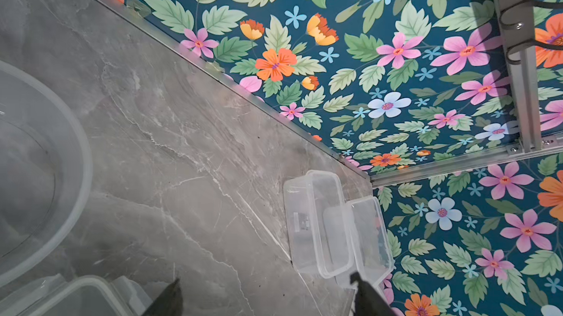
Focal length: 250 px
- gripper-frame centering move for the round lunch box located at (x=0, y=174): 24.6 centimeters to the left and 3.2 centimeters down
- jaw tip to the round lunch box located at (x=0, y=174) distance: 28.1 centimeters
